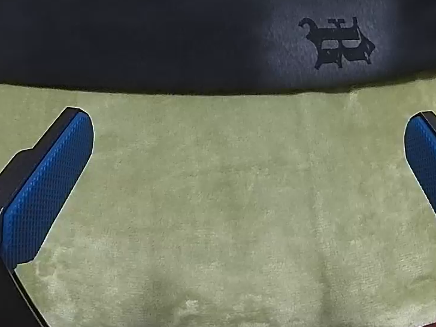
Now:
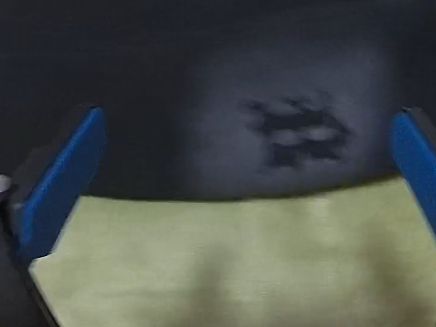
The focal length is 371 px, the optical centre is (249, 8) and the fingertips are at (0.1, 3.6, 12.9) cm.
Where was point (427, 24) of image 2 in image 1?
out of view
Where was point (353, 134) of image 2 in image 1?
[376, 46]
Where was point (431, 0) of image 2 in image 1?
out of view
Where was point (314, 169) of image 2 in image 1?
[353, 67]
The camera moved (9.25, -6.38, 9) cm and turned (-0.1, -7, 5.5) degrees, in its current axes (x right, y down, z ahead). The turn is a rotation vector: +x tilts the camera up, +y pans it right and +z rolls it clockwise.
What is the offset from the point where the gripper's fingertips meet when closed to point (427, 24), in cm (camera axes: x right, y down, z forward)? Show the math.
In image 1: out of view, so can't triangulate
Depth by eye ≈ 26.5 cm
Right of the camera ≈ 13.8 cm
Down from the camera ≈ 1.3 cm
From the fingertips = (right, down, depth) - fingertips = (13.8, 1.3, 26.5) - (0.1, 3.6, 12.9) = (13.7, -2.3, 13.6) cm
Is that point where the fingertips would close? no
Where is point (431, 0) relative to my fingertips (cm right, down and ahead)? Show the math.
In image 1: out of view, so can't triangulate
Depth by eye ≈ 27.3 cm
Right of the camera ≈ 14.6 cm
Down from the camera ≈ -0.6 cm
From the fingertips = (right, down, depth) - fingertips = (14.6, -0.6, 27.3) - (0.1, 3.6, 12.9) = (14.5, -4.2, 14.4) cm
Is that point where the fingertips would close? no
